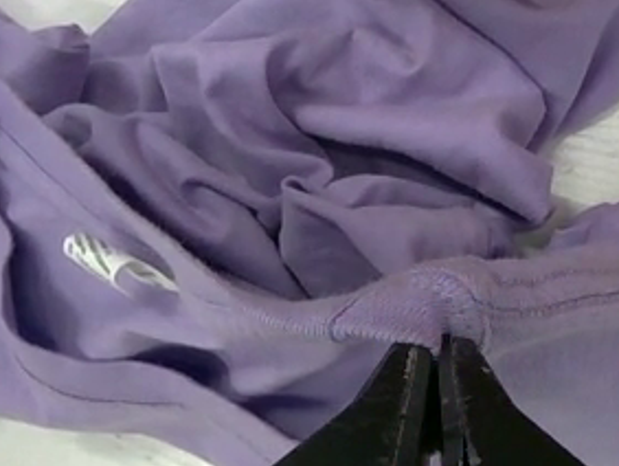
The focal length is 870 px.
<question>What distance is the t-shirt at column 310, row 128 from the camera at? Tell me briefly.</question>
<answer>The t-shirt at column 310, row 128 sits about 296mm away.</answer>
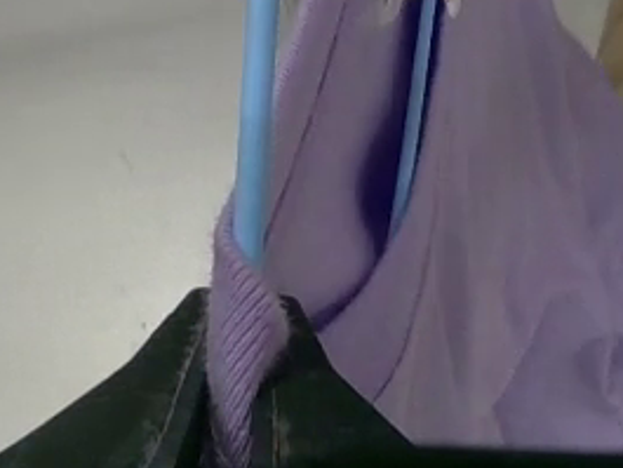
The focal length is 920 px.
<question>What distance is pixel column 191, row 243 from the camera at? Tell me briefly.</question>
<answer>Pixel column 191, row 243 sits about 602mm away.</answer>
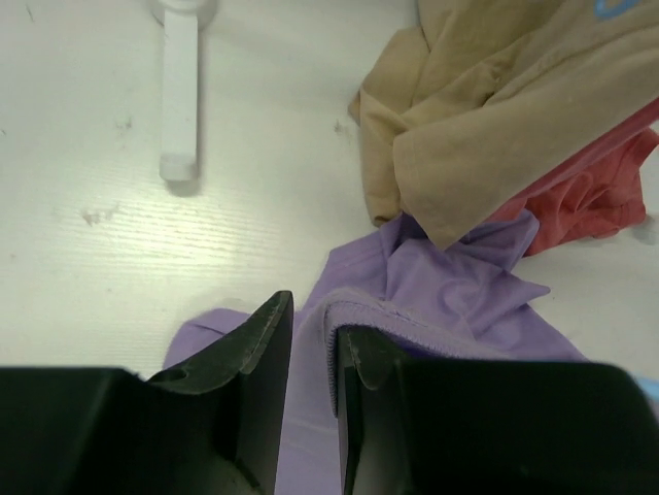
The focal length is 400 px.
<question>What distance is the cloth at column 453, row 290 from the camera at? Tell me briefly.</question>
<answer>The cloth at column 453, row 290 sits about 348mm away.</answer>
